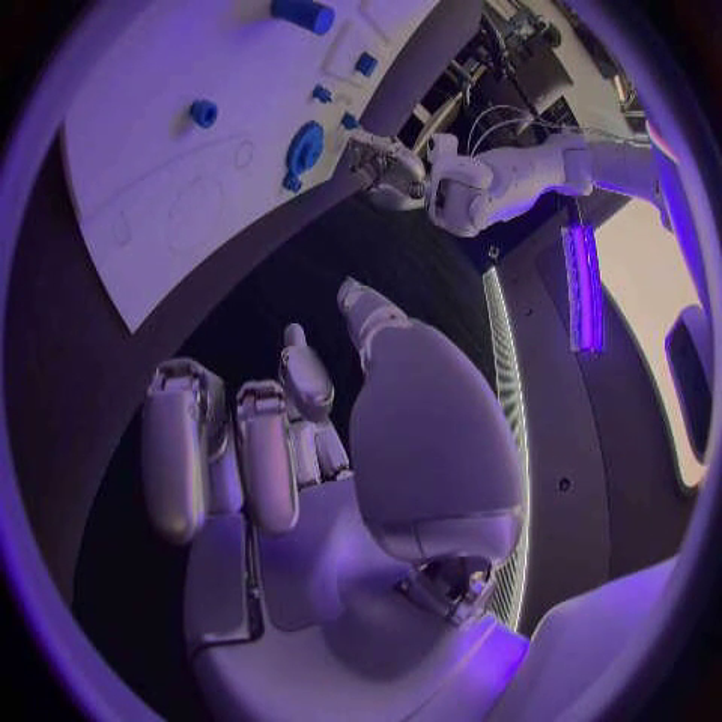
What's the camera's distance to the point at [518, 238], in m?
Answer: Approx. 2.098 m.
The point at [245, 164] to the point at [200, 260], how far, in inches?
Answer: Approx. 3.8 in.
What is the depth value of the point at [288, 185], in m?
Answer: Approx. 0.222 m.
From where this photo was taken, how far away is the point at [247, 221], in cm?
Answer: Approx. 21.4 cm.
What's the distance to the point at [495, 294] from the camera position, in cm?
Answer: Approx. 216.4 cm.
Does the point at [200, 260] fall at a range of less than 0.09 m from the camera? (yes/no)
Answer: No.
